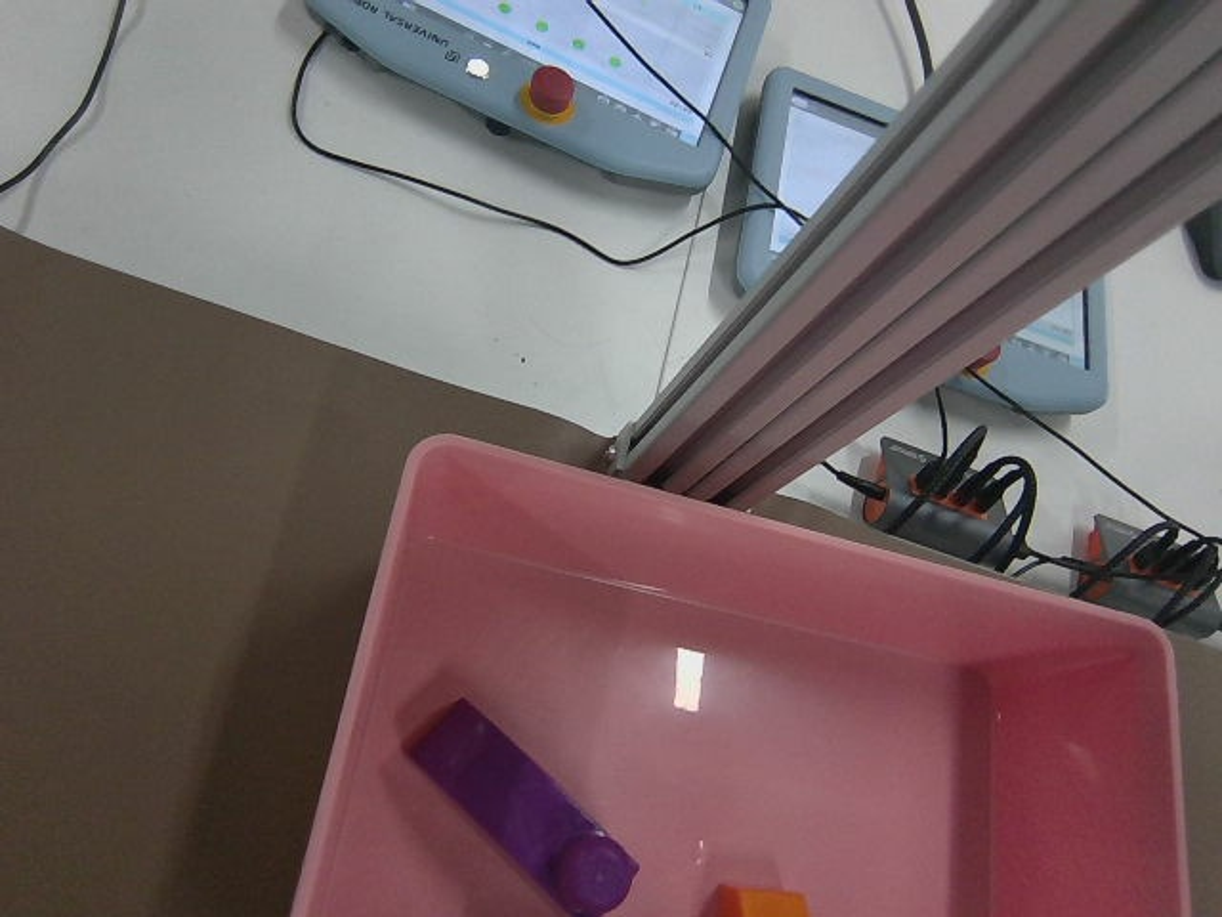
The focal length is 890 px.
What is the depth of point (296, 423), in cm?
40.8
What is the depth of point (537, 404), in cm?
56.1
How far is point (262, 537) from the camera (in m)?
0.390
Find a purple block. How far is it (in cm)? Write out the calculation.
Pixel: (464, 753)
Endpoints: (498, 843), (557, 783)
Apparent span = √((557 − 498)² + (843 − 783)²) = 84 px
Physical span ≈ 3.3 cm
Depth = focal length × physical span ÷ apparent span = 890 × 3.3 ÷ 84 = 35.0 cm
